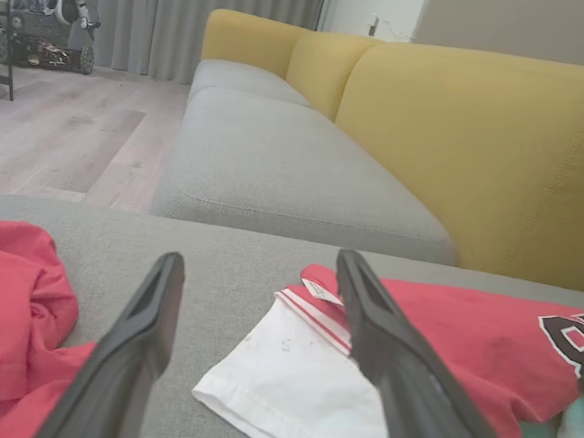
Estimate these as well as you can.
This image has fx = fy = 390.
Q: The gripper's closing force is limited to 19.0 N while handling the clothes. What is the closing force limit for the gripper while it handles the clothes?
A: The closing force limit is 19.0 N.
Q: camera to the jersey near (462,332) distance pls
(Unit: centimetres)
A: 29.7 cm
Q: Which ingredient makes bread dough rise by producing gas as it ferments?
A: Yeast.
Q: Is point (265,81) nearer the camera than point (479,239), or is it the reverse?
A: Point (479,239)
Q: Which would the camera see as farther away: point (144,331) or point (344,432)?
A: Point (344,432)
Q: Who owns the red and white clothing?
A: Can't tell from the photo.
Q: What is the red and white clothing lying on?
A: A grey fabric surface.
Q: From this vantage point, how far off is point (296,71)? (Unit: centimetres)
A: 246.0 cm
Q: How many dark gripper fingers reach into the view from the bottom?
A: There are two gripper fingers.
